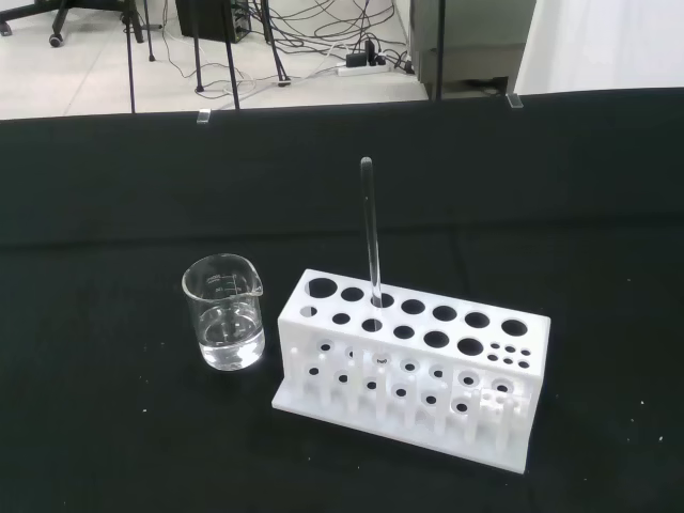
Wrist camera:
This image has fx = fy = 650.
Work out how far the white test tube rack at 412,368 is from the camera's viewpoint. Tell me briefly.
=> 554 millimetres, roughly.
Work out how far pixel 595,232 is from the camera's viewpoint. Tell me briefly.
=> 789 millimetres, roughly.
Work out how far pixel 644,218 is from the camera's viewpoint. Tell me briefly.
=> 806 millimetres, roughly.
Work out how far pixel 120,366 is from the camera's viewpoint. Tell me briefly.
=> 652 millimetres, roughly.
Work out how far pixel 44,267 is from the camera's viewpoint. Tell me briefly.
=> 770 millimetres, roughly.
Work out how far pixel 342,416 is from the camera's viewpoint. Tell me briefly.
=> 591 millimetres, roughly.
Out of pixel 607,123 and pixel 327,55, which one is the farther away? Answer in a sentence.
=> That would be pixel 327,55.
